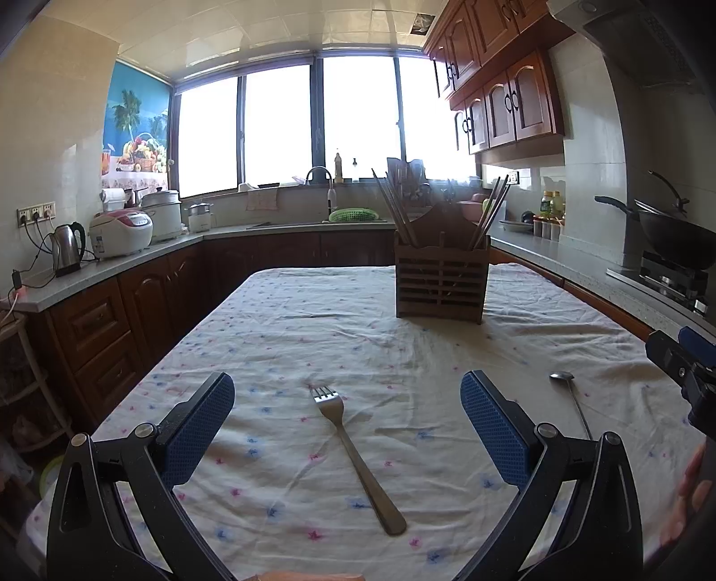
1. What's the distance to the spoon at pixel (563, 377) from the camera position, in cm? Number only.
23.3
2. What is the depth value of the wooden utensil holder at pixel (441, 286), in cm? Number only.
40.4
3. From the camera, how far is the flowered tablecloth at pixel (291, 338), in cm? Number only.
37.8
4. The metal fork at pixel (353, 452) — depth, in cm? Number only.
19.4
5. What distance is there between the wooden utensil holder at pixel (441, 286) and the flowered tablecloth at pixel (291, 338), in cm? Number only.
23.4
6. How far is it from the spoon at pixel (563, 377) over to the metal fork at pixel (353, 452), in cm? Number only.
25.0
